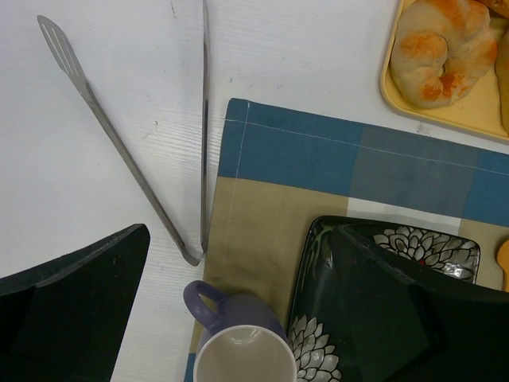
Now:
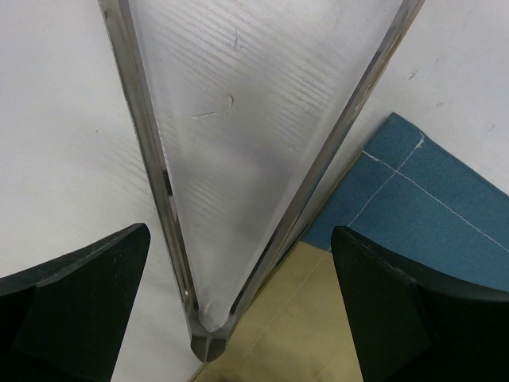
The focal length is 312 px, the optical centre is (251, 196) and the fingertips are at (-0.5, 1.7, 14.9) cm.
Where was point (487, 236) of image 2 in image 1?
[310, 135]
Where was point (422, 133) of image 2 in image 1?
[248, 100]
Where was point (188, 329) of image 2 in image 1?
[189, 263]
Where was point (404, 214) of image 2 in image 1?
[264, 142]
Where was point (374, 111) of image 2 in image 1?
[222, 101]
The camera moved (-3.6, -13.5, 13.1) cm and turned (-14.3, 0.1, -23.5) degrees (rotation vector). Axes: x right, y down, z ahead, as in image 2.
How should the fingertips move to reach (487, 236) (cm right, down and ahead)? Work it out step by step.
Same point in image 1: (310, 135)
Lens distortion: small
Corrected for the turn = (310, 135) rotated by (14.3, -0.1, 23.5) degrees = (351, 82)
Disparity in y = 82 − 236 = -154 px
Pixels from centre = 82 − 196 = -114 px
Depth = (focal length × move down − pixels from centre × move ahead) ÷ disparity = (312 × (-13.5) − (-114) × 13.1) ÷ (-154) = (-4212 − (-1493.4)) ÷ (-154) = -2718.6 ÷ (-154) = 17.7 cm
Right of the camera ≈ 13.6 cm
Down from the camera ≈ 2.3 cm
Offset = (right, down, depth) − fingertips = (13.6, 2.3, 17.7) − (-0.5, 1.7, 14.9) = (14.1, 0.6, 2.8) cm
Would the fingertips close on that exact spot? no
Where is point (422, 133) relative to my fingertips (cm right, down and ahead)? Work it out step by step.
Same point in image 1: (248, 100)
Lens distortion: small
Corrected for the turn = (248, 100) rotated by (14.3, -0.1, 23.5) degrees = (307, 16)
Disparity in y = 16 − 133 = -117 px
Pixels from centre = 16 − 196 = -180 px
Depth = (focal length × move down − pixels from centre × move ahead) ÷ disparity = (312 × (-13.5) − (-180) × 13.1) ÷ (-117) = (-4212 − (-2358)) ÷ (-117) = -1854 ÷ (-117) = 15.8 cm
Right of the camera = (x − centre x) × depth ÷ focal length = (422 − 251) × 15.8 ÷ 312 = 8.7 cm
Down from the camera = (y − centre y) × depth ÷ focal length = (133 − 196) × 15.8 ÷ 312 = -3.2 cm
Offset = (right, down, depth) − fingertips = (8.7, -3.2, 15.8) − (-0.5, 1.7, 14.9) = (9.2, -4.9, 0.9) cm
Would the fingertips close on that exact spot? no
